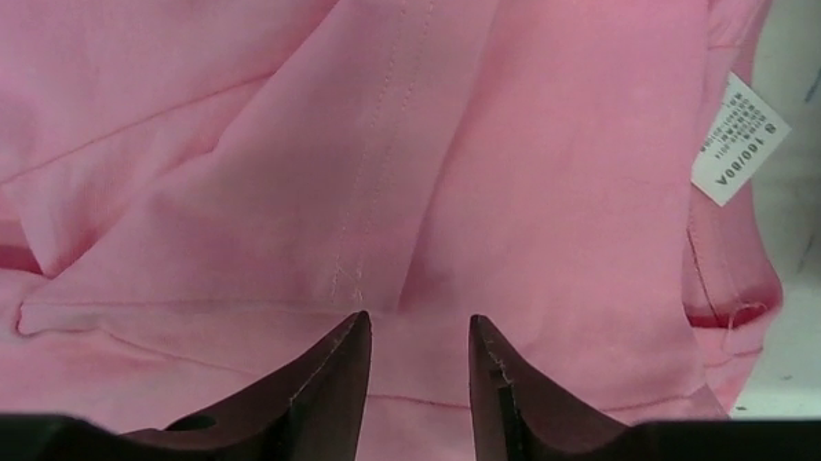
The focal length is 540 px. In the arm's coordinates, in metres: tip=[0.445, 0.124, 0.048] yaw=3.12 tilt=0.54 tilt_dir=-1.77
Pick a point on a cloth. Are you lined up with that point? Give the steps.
Cloth: at (273, 132)
Going straight down, the gripper lands at: (413, 292)
Error right in the image: about -0.037 m
Error up in the image: about 0.051 m
Image right, in the arm's axes = (cos(yaw), sin(yaw)) = (cos(3.12), sin(3.12)) = (-1.000, 0.022)
Image up, in the arm's axes = (-sin(yaw), cos(yaw)) = (-0.022, -1.000)
Move = error right * image right + error up * image up = -0.037 * (-1.000, 0.022) + 0.051 * (-0.022, -1.000) = (0.036, -0.052) m
Target = tip + move = (0.445, 0.124) + (0.036, -0.052) = (0.481, 0.072) m
Length of the move = sqrt(0.036^2 + (-0.052)^2) = 0.063 m
Lined up (within 0.02 m)? 0.063 >= 0.02, so no
